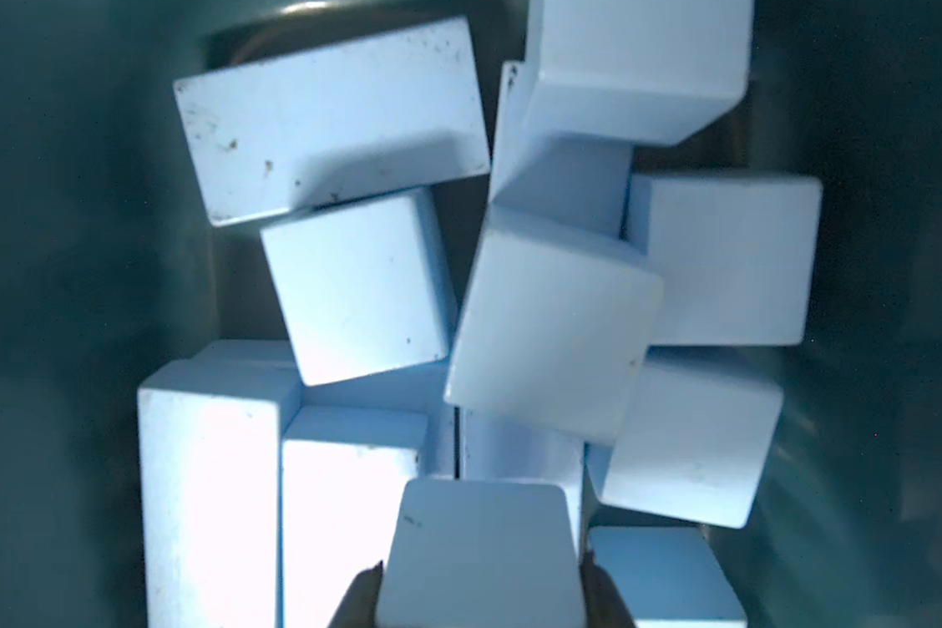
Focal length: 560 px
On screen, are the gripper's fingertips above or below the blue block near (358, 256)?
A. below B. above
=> A
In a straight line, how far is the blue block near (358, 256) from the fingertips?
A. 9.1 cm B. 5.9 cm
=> B
